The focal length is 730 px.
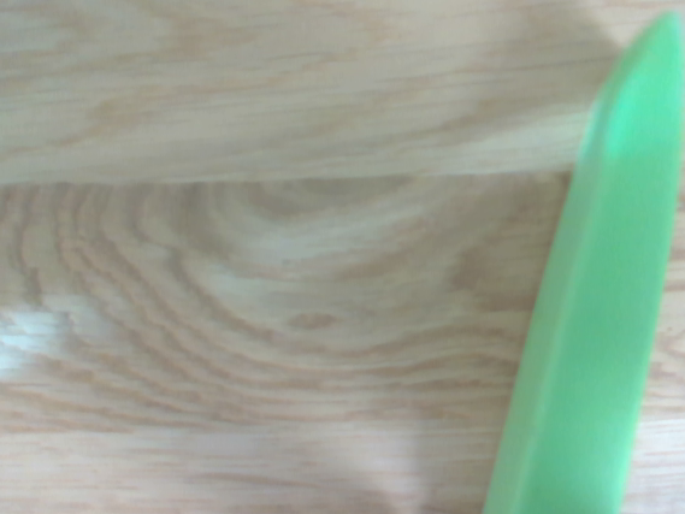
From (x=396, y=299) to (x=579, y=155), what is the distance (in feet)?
0.16

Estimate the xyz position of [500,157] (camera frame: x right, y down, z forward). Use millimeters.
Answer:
(33, -21, 154)

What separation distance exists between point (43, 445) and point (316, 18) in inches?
4.13

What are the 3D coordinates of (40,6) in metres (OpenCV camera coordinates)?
(-0.064, -0.054, 0.157)

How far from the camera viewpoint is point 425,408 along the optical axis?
15.0 cm

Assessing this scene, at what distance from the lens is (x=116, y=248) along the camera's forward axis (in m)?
0.15

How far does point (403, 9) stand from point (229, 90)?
41 mm

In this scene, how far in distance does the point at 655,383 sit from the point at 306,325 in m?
0.07

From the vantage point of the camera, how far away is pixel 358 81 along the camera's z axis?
6.11 inches

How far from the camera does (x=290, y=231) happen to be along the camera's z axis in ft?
0.50

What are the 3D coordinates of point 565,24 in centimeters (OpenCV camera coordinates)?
(4.8, -5.0, 15.6)

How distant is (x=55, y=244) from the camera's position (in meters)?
0.15

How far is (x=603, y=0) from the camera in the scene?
0.16 m

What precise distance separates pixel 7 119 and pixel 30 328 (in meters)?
0.04

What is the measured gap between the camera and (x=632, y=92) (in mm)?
149

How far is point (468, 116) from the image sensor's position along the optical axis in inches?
6.08

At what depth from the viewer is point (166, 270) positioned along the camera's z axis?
0.500ft

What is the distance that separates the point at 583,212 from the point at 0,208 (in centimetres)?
12.0
